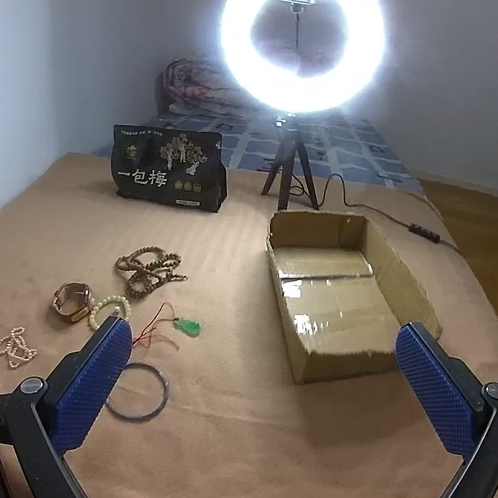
### To remove the black printed bag at pixel x=170, y=174 from the shot by discarding one half, left or right, which half goes?
left

### If the camera rolled a half turn around its lens axis, which side of the image would the black printed bag at pixel x=170, y=174 be on, left or right?
right

